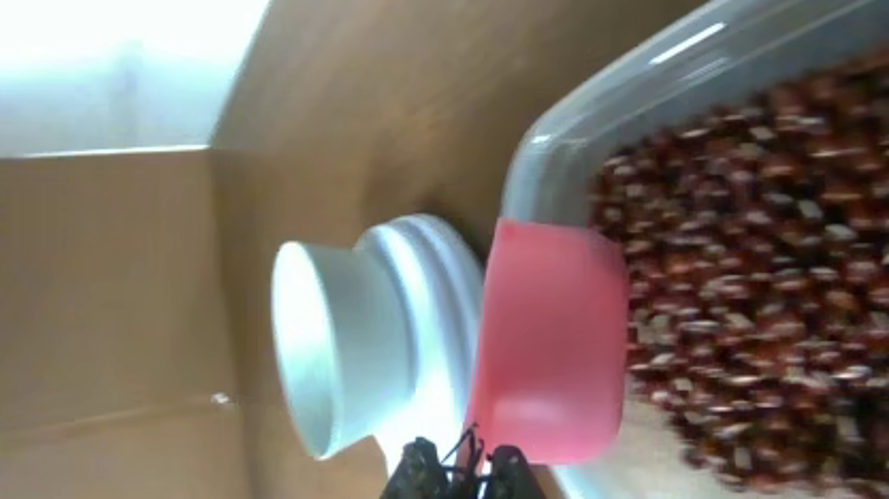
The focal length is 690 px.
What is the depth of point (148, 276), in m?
1.100
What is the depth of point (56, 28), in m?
0.717
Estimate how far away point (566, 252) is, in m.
0.117
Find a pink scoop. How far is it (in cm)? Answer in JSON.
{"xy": [548, 393], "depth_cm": 10.8}
